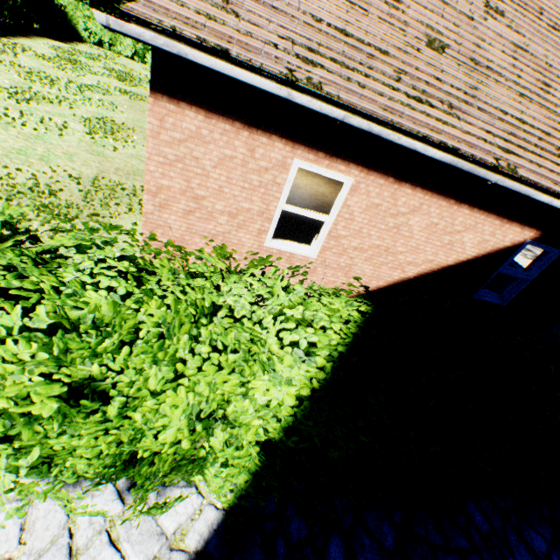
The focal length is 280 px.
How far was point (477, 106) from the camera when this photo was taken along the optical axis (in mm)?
4500

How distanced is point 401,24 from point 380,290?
457 cm

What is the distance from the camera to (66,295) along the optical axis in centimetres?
160

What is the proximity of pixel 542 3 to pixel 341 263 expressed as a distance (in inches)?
277

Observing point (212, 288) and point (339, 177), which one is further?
point (339, 177)

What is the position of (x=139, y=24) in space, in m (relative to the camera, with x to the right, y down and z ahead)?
(-1.55, -2.81, 3.08)

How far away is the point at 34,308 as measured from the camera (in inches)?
92.3

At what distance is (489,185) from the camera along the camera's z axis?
4812 mm

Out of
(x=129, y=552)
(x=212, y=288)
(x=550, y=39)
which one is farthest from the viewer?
(x=550, y=39)

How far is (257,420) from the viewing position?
1.49 metres

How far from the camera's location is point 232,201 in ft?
15.1

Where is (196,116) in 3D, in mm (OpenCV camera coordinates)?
(-1140, -2225, 3818)

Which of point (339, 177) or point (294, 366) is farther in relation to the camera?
point (339, 177)

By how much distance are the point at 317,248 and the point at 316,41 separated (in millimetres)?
3008

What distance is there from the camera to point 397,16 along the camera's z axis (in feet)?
14.2

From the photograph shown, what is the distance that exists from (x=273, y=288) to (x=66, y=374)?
4.90 ft

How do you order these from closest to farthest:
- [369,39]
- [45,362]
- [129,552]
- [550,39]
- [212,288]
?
[45,362]
[212,288]
[129,552]
[369,39]
[550,39]

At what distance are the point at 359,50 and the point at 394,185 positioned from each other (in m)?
1.96

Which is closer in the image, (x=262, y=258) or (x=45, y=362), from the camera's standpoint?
(x=45, y=362)

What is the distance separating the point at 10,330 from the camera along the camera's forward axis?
1.41 meters

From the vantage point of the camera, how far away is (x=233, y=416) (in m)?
1.67

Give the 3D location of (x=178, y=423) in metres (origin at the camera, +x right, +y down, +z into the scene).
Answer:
(-0.51, 0.72, 1.40)

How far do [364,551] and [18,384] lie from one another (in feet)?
11.6
